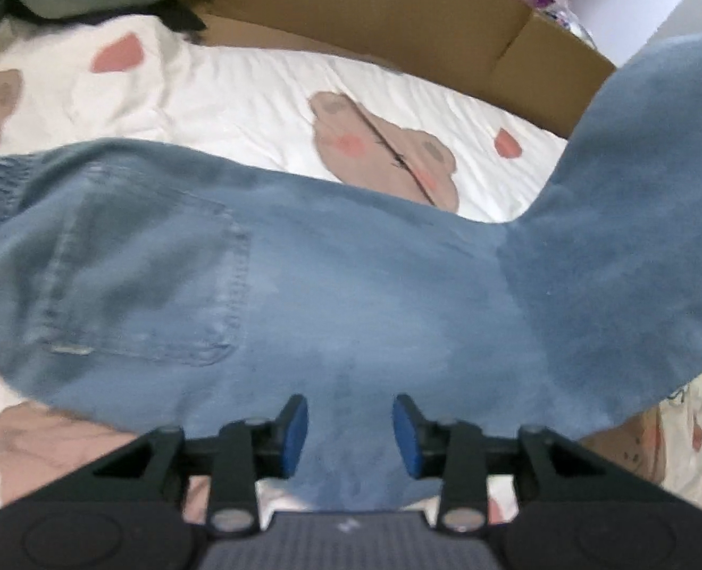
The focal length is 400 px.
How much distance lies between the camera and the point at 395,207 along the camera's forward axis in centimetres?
39.6

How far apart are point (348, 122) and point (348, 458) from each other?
1.255ft

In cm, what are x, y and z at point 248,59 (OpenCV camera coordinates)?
(-14.0, -30.9, 46.4)

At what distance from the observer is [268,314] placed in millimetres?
311

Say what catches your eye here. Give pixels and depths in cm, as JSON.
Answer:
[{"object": "jeans", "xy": [256, 287], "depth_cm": 31.7}, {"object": "cardboard box", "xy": [405, 16], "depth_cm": 47.2}, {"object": "bed sheet", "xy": [256, 91], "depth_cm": 44.2}]

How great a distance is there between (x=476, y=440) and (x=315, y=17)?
0.611 m

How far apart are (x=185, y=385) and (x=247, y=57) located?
43.1 cm

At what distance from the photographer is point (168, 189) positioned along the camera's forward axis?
0.293 meters

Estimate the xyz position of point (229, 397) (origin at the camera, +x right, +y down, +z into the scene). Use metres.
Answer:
(-0.091, 0.083, 0.279)

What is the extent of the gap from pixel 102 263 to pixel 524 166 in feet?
1.818

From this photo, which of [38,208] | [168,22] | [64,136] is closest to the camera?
[38,208]

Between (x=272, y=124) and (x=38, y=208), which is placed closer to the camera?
(x=38, y=208)

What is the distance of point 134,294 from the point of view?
0.907ft

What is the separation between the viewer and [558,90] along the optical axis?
50.1cm

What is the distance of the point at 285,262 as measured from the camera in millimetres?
335

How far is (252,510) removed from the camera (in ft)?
0.197

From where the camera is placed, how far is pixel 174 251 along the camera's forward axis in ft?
0.985

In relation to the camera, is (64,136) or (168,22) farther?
(168,22)
